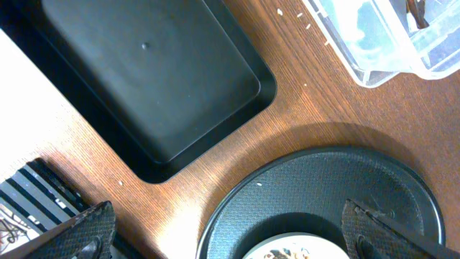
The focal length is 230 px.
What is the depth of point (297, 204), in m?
0.331
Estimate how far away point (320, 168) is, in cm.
32.1
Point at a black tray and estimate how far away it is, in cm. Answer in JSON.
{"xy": [152, 62], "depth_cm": 27.8}
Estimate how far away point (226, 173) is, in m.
0.315
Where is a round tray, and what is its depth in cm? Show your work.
Location: (286, 200)
Edge pixels: (218, 207), (430, 193)
Span in the image = sqrt((430 - 218)**2 + (207 - 193)**2) = 212 px
Actual span ~ 30.2 cm
Distance from the camera = focal length * actual span / span in the image = 230 * 30.2 / 212 = 32.8 cm
